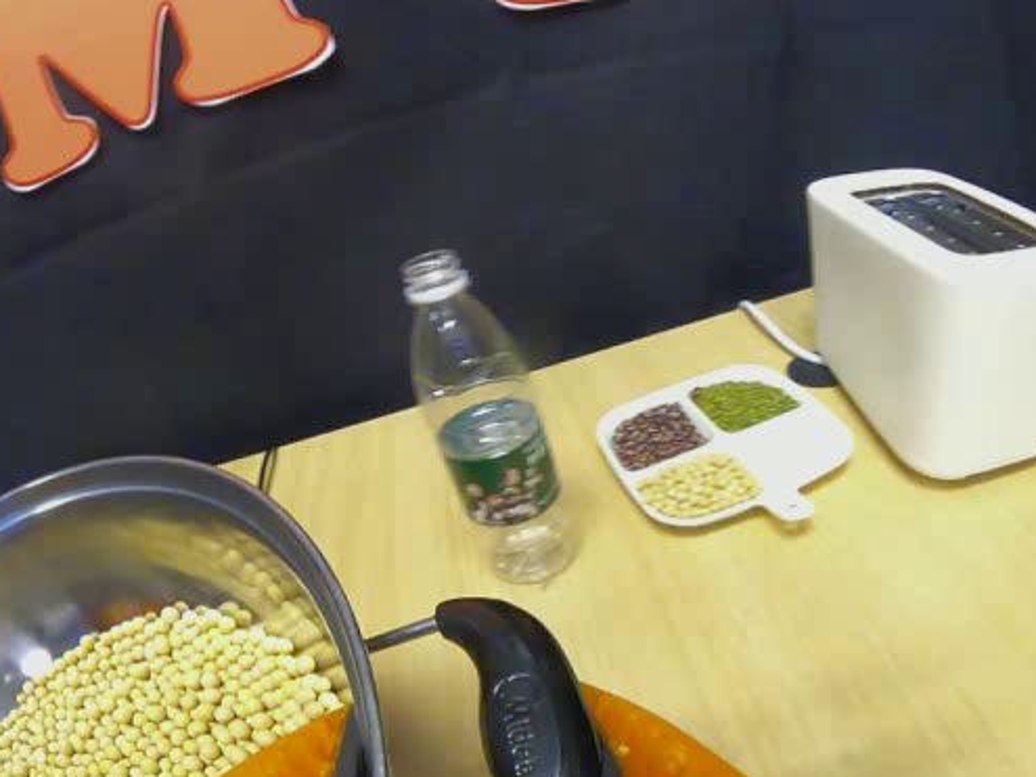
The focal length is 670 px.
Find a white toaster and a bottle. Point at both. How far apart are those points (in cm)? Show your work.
White toaster: at (942, 267), depth ≈ 28.7 cm
Bottle: at (469, 371), depth ≈ 34.2 cm
Difference across the image ≈ 26.7 cm
Depth difference = 34.2 - 28.7 = 5.5 cm
Straight-line distance = √(difference across the image² + depth difference²) = √(26.7² + 5.5²) = 27.3 cm
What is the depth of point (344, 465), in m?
0.61
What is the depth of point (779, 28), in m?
0.57
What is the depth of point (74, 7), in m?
0.48
